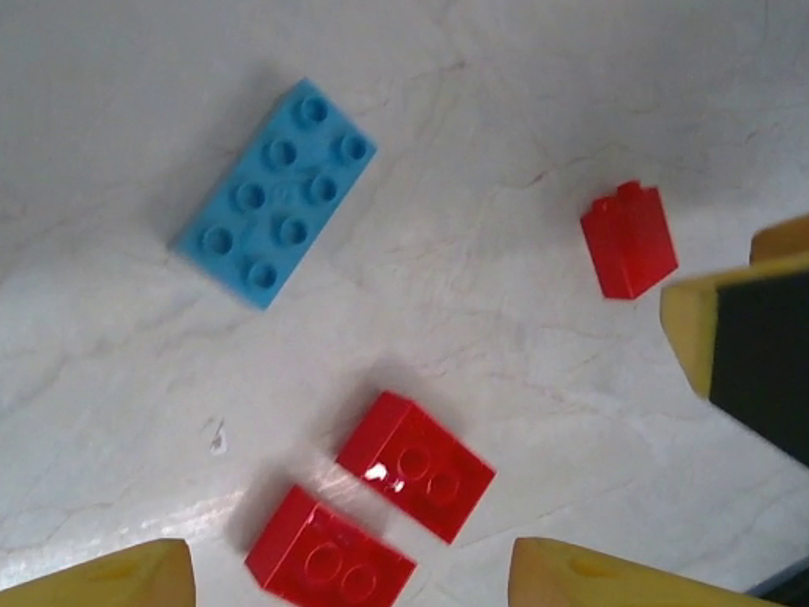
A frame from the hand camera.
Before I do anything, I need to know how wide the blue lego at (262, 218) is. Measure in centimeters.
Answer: 3.2 cm
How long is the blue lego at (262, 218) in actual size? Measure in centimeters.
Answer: 6.4 cm
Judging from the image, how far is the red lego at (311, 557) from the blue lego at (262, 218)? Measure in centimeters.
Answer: 10.7 cm
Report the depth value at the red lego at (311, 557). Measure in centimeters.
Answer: 19.7 cm
